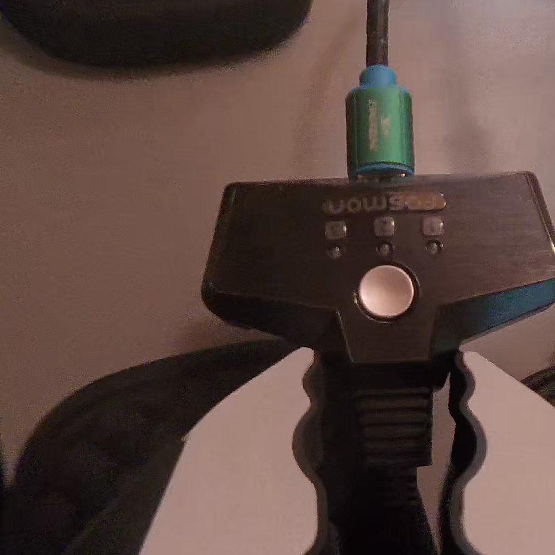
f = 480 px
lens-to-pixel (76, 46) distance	22.3 centimeters.
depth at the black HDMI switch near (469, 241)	12.8 centimeters.
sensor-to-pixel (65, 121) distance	22.1 centimeters.
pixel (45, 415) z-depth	18.0 centimeters.
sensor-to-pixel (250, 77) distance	23.0 centimeters.
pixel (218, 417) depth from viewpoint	10.1 centimeters.
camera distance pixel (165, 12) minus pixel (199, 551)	14.8 centimeters.
